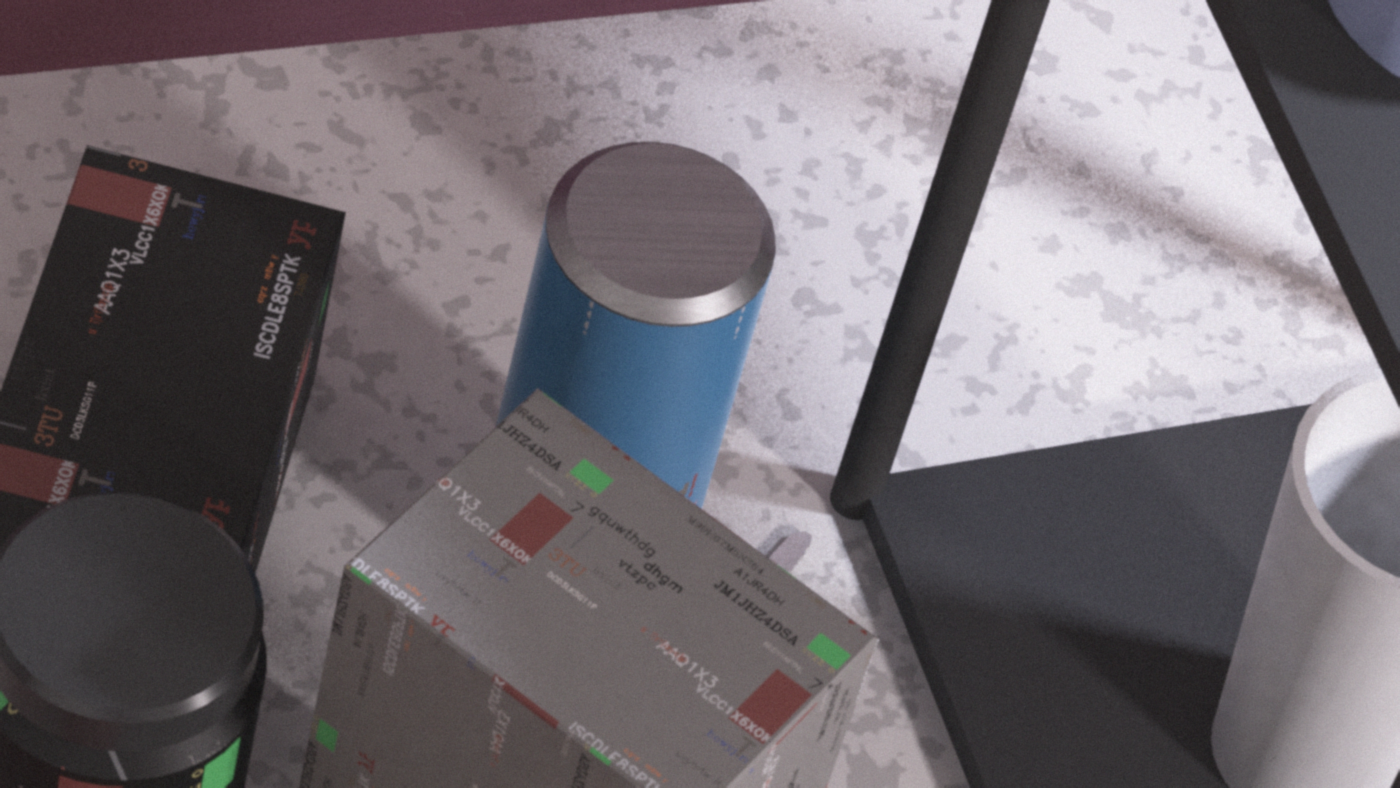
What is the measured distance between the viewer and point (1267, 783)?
1260 mm

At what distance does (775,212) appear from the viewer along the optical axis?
1372mm

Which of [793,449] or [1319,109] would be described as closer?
[1319,109]

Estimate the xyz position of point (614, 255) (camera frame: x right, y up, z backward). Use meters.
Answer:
(-0.019, 0.031, -1.180)

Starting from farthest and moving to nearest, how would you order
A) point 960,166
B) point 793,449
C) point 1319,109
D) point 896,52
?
point 896,52 → point 793,449 → point 960,166 → point 1319,109

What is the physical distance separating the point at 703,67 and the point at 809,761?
33.4 centimetres

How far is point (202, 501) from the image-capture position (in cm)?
120.1

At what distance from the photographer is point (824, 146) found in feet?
4.556

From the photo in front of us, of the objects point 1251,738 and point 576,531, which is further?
point 1251,738

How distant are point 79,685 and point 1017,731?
27.5cm

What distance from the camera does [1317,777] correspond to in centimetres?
124.9

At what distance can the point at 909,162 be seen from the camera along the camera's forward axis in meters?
1.390

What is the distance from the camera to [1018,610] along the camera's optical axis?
1.296m

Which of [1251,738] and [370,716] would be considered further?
[1251,738]

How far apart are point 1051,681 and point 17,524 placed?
0.262 m

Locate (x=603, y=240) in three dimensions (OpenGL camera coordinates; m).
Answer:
(-0.022, 0.035, -1.182)

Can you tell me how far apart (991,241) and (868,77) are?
61 millimetres

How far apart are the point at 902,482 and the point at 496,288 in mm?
117

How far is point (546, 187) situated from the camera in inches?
53.69

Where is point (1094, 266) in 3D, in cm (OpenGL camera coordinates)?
(10.4, 3.4, -138.0)

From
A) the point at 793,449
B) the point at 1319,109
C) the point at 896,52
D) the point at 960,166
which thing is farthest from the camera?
the point at 896,52

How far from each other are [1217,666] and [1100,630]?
0.099 ft

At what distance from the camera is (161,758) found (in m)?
1.107
